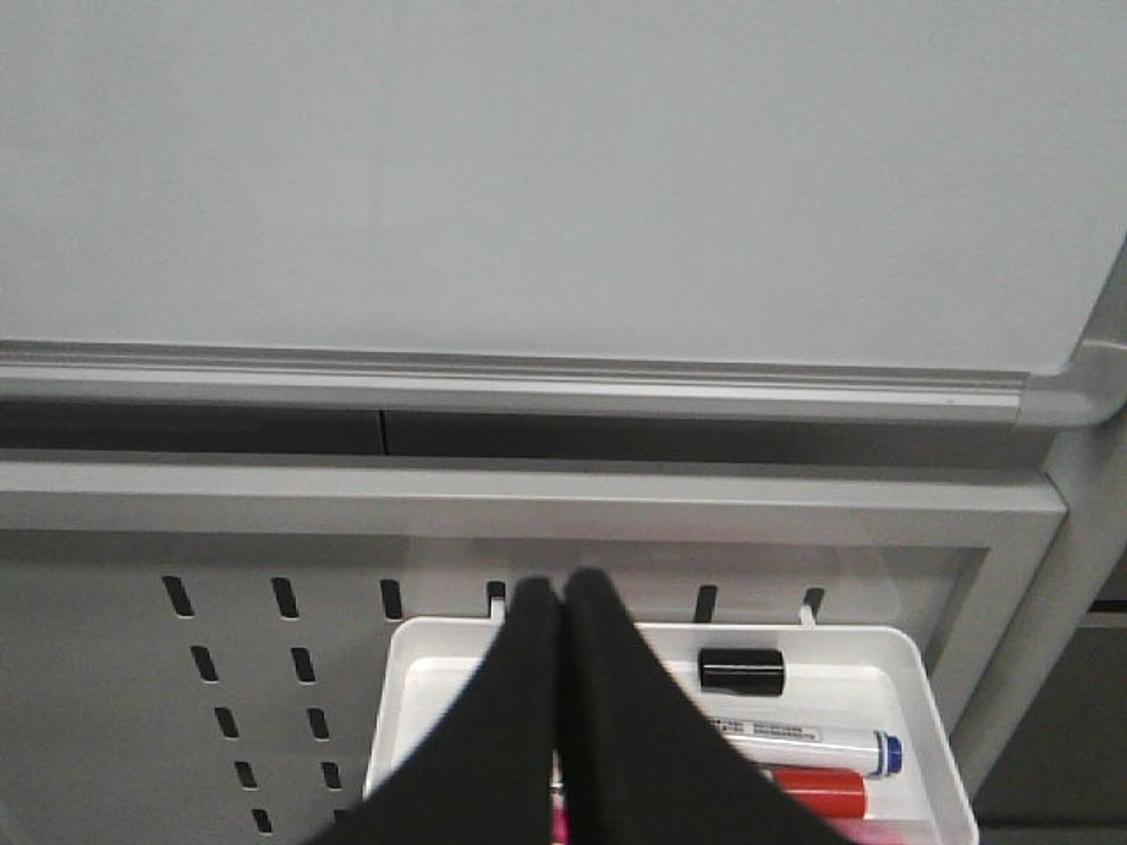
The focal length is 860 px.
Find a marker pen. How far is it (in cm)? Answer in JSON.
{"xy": [772, 743], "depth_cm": 30.6}
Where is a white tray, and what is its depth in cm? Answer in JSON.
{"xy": [854, 676], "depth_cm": 33.2}
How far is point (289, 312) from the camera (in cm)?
25.0
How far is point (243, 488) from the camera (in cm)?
28.9
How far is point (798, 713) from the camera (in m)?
0.318
